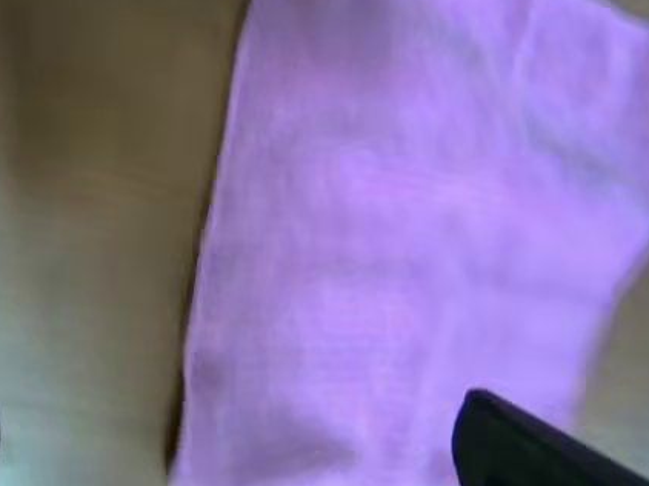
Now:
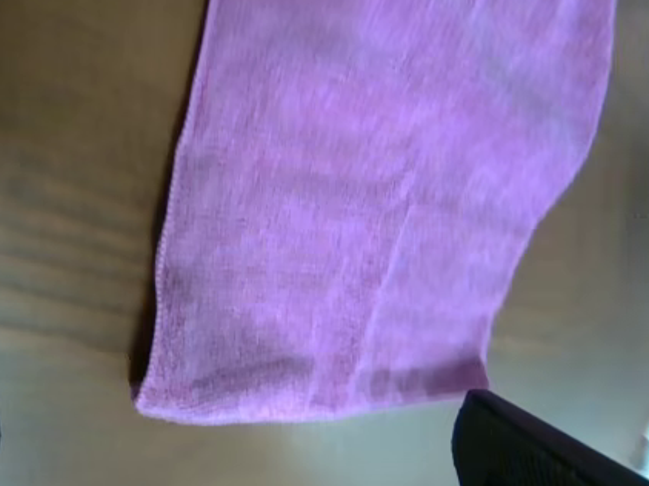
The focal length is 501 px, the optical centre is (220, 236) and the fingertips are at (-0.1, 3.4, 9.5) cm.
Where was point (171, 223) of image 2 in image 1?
[199, 310]
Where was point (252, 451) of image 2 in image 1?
out of view
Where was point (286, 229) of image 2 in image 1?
[322, 313]
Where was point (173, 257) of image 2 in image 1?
[202, 342]
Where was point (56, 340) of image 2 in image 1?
[87, 422]
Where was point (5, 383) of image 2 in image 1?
[38, 464]
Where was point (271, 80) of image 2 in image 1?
[295, 172]
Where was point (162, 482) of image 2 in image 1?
out of view
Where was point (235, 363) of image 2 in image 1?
[275, 444]
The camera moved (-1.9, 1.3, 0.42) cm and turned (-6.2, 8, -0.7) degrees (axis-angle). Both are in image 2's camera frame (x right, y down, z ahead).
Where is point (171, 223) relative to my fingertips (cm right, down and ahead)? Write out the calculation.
Match in image 1: (199, 310)
Lens distortion: small
Without the rotation = (199, 310) rotated by (6.2, -8, 0.7) degrees = (128, 255)
Shift in x = 128 - 171 = -43 px
Pixels from centre = 128 - 220 = -92 px
Depth = (focal length * move right - pixels from centre * move ahead) / shift = (501 * (-1.9) - (-92) * 0.42) / (-43) = (-951.9 - (-38.64)) / (-43) = -913.26 / (-43) = 21.2 cm
Right of the camera = (x - centre x) * depth / focal length = (171 - 220) * 21.2 / 501 = -2.1 cm
Down from the camera = (y - centre y) * depth / focal length = (223 - 236) * 21.2 / 501 = -0.6 cm
From the fingertips = (right, down, depth) - fingertips = (-2.1, -0.6, 21.2) - (-0.1, 3.4, 9.5) = (-2.0, -4.0, 11.7) cm
Is that point where the fingertips would close? no
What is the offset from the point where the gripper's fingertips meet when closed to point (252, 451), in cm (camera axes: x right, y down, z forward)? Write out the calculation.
Match in image 1: out of view, so can't triangulate
Depth by eye ~ 29.1 cm
Right of the camera = (x - centre x) * depth / focal length = (252 - 220) * 29.1 / 501 = 1.9 cm
Down from the camera = (y - centre y) * depth / focal length = (451 - 236) * 29.1 / 501 = 12.5 cm
From the fingertips = (right, down, depth) - fingertips = (1.9, 12.5, 29.1) - (-0.1, 3.4, 9.5) = (2.0, 9.1, 19.6) cm
Is that point where the fingertips would close? no
